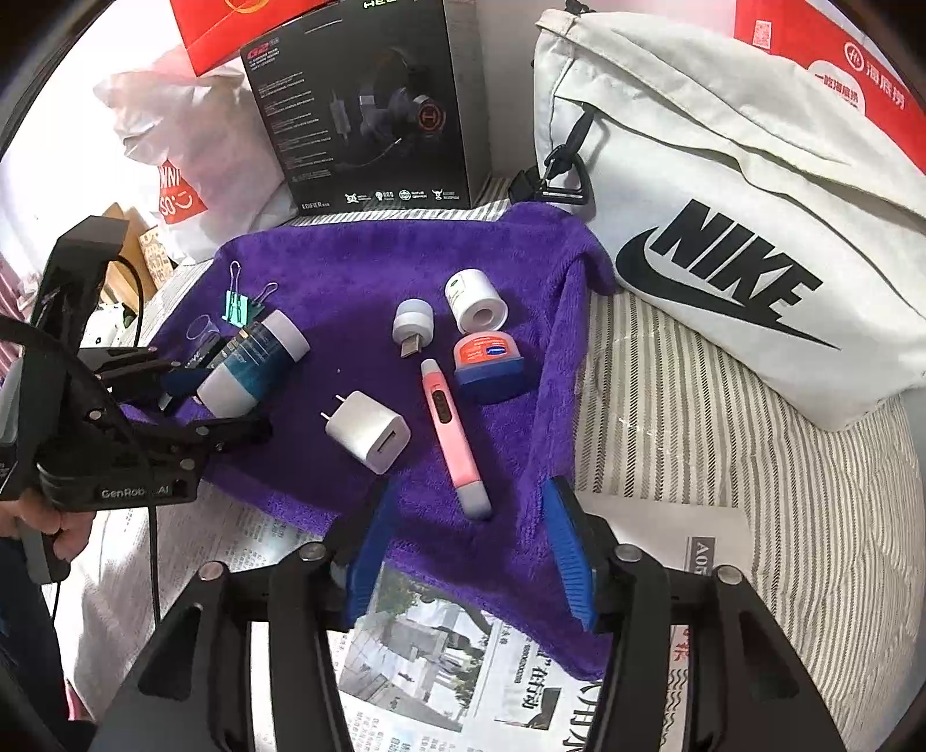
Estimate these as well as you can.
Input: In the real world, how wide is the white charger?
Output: About 38 mm.
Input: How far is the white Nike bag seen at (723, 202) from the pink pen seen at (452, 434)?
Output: About 180 mm.
